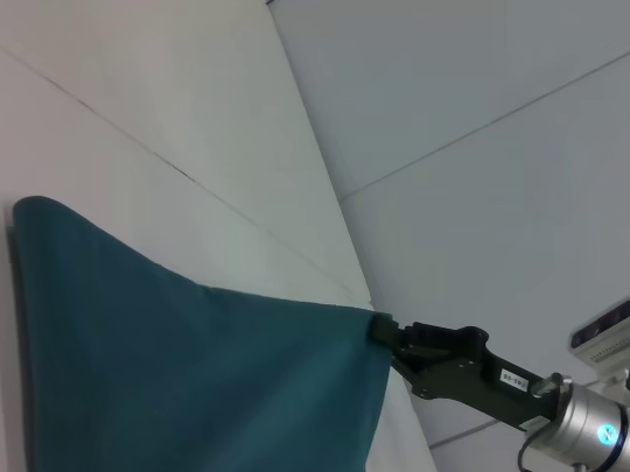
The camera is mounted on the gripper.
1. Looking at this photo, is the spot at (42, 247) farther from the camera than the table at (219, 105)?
No
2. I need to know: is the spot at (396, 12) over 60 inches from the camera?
No
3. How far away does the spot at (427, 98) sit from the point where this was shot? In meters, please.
Approx. 1.062 meters
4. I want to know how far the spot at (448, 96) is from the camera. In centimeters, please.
Approx. 105.0 centimeters
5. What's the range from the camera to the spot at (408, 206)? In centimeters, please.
Approx. 102.6 centimeters
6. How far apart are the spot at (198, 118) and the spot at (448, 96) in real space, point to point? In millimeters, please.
Approx. 502 millimeters
